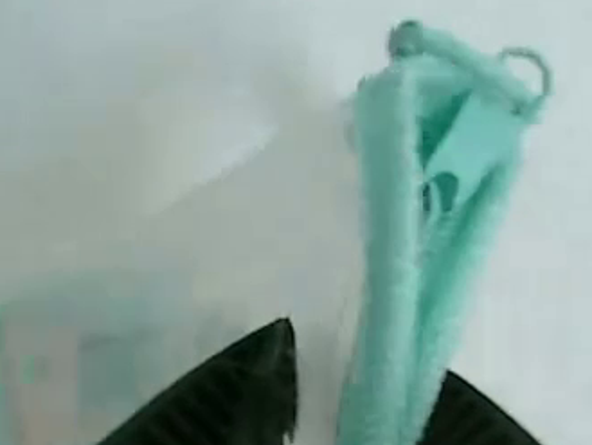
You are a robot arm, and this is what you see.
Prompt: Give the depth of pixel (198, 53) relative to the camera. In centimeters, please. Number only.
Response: 26.7

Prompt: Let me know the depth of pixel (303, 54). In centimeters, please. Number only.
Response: 26.2

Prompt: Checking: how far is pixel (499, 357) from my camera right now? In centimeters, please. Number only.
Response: 24.2

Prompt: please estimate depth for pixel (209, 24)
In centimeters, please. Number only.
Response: 27.0

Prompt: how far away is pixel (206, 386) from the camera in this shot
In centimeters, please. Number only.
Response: 12.3

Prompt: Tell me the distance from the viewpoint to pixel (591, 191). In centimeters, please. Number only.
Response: 24.4

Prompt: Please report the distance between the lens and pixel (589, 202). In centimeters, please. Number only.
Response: 24.3

